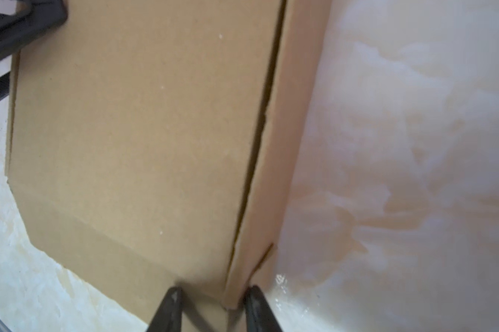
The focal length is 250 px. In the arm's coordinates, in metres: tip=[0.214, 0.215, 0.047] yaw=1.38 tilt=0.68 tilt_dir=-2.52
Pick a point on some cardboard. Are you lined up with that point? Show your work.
Cardboard: pixel (160, 96)
Going straight down, the gripper lands at: (209, 301)
Offset right in the image ≈ -0.016 m
Offset up in the image ≈ 0.071 m
Image right, in the arm's axes = (cos(yaw), sin(yaw)) = (cos(1.38), sin(1.38)) = (0.190, 0.982)
Image up, in the arm's axes = (-sin(yaw), cos(yaw)) = (-0.982, 0.190)
Move = offset right · image right + offset up · image up = -0.016 · (0.190, 0.982) + 0.071 · (-0.982, 0.190) = (-0.073, -0.002) m
New position = tip + move = (0.214, 0.215) + (-0.073, -0.002) = (0.141, 0.213) m
Length of the move = √((-0.073)² + (-0.002)²) = 0.073 m
Lined up (within 0.02 m)? 0.073 ≥ 0.02, so no
